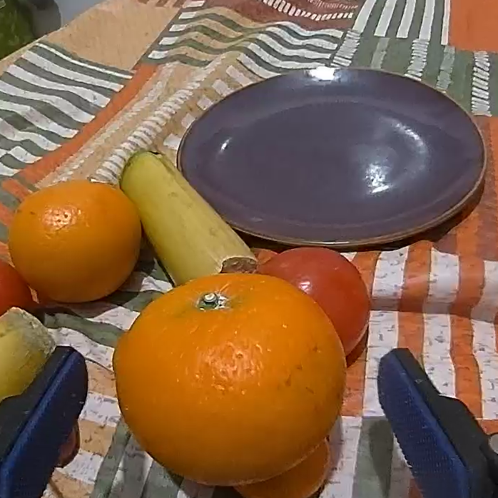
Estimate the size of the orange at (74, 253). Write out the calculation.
Actual size ≈ 5.7 cm
Edges: (74, 180), (74, 302)
Size in pixels = 302 - 180 = 122 px
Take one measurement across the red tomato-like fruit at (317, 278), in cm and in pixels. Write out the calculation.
Actual size ≈ 4.1 cm
Edges: (287, 250), (366, 325)
Size in pixels = √((366 - 287)² + (325 - 250)²) = 109 px
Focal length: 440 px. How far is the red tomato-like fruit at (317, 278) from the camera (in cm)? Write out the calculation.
Distance from the camera = focal length × actual size / size in pixels = 440 × 4.1 / 109 = 16.6 cm
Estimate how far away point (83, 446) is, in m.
0.15
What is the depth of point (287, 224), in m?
0.23
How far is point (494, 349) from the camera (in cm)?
16.1
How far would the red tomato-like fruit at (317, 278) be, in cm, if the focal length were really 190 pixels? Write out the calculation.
Distance from the camera = focal length × actual size / size in pixels = 190 × 4.1 / 109 = 7.1 cm
